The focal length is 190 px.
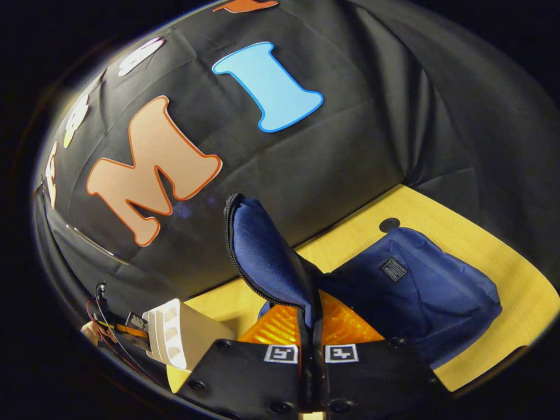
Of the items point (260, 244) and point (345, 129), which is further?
point (345, 129)

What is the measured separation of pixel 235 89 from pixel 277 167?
0.777 ft

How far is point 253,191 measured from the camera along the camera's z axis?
1.420 ft

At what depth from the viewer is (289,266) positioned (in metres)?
0.106

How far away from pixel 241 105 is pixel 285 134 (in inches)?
5.05

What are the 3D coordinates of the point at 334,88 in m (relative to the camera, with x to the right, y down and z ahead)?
(0.111, -0.327, 0.336)

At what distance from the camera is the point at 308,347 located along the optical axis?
6.5 centimetres

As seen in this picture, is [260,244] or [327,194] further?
[327,194]

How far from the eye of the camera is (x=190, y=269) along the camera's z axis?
1.748 feet

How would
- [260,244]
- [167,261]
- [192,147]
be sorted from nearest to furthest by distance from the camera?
[260,244] < [192,147] < [167,261]

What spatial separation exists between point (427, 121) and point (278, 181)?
1.592ft

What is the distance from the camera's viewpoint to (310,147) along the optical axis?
40.0 cm

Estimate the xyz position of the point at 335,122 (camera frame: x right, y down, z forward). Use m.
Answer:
(0.119, -0.232, 0.376)

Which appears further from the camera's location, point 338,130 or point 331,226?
point 331,226

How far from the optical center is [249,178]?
418mm

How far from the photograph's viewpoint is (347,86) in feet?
1.090

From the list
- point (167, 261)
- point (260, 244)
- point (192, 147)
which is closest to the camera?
point (260, 244)

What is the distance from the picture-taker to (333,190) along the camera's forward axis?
1.509ft

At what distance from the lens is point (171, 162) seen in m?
0.373

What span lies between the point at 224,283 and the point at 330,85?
29.99 inches

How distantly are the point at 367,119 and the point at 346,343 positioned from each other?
490mm

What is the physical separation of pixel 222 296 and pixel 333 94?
0.765 meters

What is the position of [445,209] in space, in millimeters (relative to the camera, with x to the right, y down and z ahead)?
(393, -4, 315)
